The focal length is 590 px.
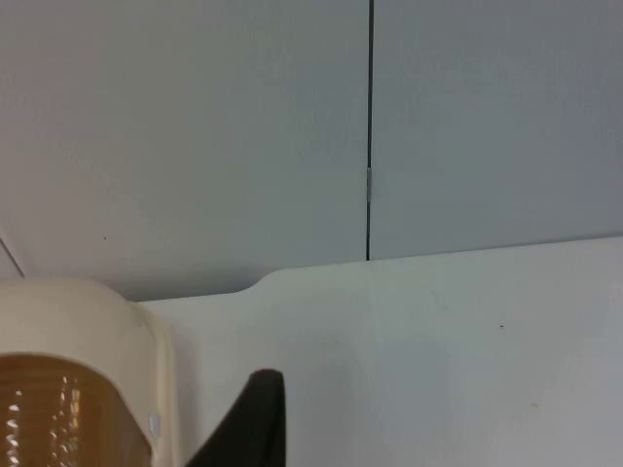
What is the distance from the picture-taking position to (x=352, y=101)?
1.214ft

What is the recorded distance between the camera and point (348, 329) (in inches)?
17.71

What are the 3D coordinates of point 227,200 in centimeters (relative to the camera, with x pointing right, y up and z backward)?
(-6.0, 3.6, -42.6)

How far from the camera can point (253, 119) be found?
375 mm

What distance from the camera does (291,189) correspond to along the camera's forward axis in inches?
16.63

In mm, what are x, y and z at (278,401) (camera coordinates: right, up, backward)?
(-5, -26, -102)

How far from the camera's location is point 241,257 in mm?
473

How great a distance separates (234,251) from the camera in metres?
0.467

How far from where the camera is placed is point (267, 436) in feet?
0.285

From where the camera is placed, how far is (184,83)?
353 millimetres

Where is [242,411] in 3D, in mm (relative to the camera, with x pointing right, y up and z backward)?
(-11, -26, -96)

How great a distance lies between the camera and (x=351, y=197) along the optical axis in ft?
1.418
